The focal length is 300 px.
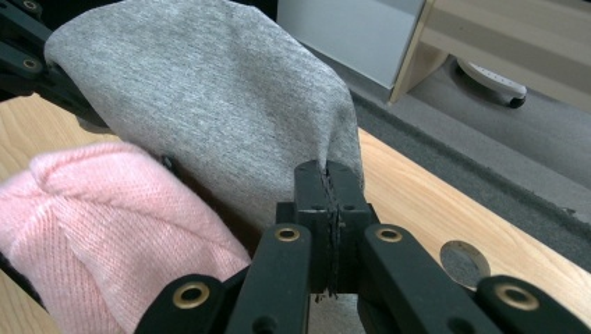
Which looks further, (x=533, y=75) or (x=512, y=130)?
(x=512, y=130)

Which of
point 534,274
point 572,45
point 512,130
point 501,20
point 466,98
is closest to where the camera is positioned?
point 534,274

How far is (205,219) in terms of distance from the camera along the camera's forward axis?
0.126m

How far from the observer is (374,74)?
4.725 feet

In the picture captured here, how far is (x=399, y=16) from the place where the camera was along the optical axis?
1212 mm

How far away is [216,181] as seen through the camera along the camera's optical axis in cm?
13.4

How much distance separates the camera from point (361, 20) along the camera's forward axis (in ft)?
4.374

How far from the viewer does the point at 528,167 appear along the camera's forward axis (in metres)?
1.240

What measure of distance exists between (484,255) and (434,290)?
319 millimetres

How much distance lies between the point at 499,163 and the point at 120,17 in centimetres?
144.0

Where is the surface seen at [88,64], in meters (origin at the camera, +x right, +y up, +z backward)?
(-0.099, 0.049, -0.144)

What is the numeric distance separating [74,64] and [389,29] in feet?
4.411

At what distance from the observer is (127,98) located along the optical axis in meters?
0.143

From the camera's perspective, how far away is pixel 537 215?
108.5 cm

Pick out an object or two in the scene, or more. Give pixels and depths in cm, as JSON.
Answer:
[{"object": "pink hat", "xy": [105, 230], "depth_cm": 10.4}, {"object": "grey cloth", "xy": [209, 91], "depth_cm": 13.4}]

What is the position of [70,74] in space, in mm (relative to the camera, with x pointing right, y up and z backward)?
(-112, 46, -149)

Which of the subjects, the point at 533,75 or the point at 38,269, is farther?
the point at 533,75

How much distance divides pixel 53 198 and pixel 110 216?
18 millimetres
